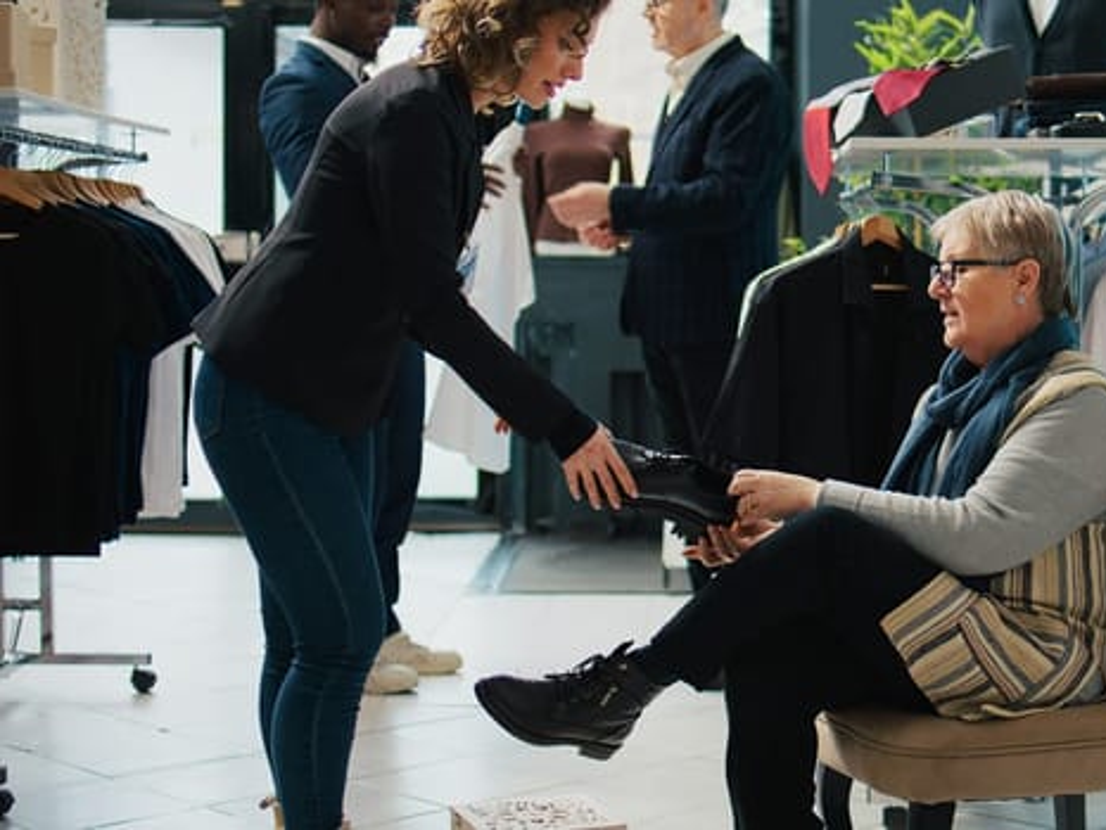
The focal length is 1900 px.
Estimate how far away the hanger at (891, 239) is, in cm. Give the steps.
Opposite edges: (880, 214), (899, 290)
Real span ≈ 14.6 cm
Apparent span = sqrt((899 - 880)^2 + (290 - 214)^2) = 78 px
Depth = focal length * real span / apparent span = 1900 * 14.6 / 78 = 355.6 cm
